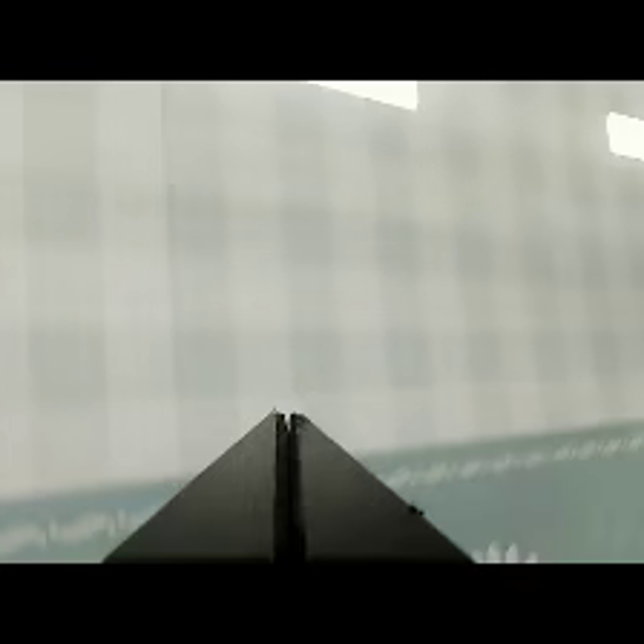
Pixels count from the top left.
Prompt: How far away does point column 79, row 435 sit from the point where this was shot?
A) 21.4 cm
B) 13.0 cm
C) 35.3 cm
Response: C

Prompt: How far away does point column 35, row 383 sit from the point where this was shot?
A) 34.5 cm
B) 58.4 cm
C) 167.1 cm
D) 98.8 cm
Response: A

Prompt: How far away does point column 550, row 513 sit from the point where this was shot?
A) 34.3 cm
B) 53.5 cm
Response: B

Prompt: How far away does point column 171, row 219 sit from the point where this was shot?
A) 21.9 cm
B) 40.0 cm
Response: B

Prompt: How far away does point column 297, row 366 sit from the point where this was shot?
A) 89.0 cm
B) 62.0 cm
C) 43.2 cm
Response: C

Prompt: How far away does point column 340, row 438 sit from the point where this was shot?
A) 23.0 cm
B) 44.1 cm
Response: B

